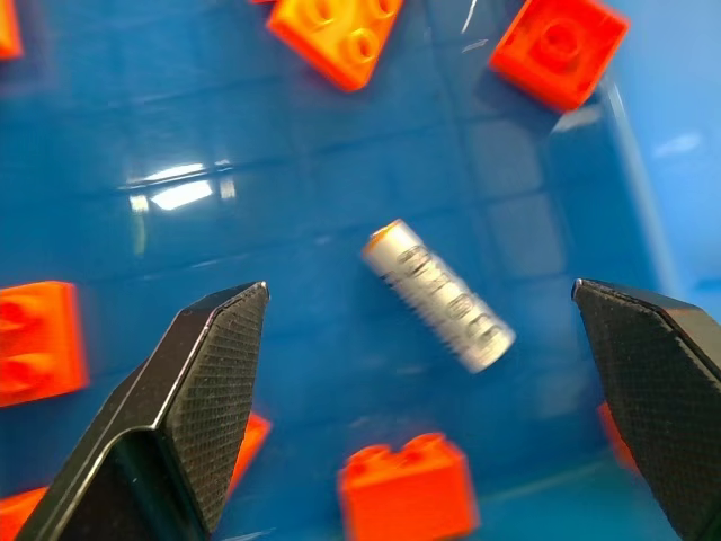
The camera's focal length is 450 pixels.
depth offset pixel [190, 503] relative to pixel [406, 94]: -9.5 cm.
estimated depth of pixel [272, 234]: 15.4 cm.
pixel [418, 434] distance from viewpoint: 14.3 cm.
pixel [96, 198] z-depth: 15.4 cm.
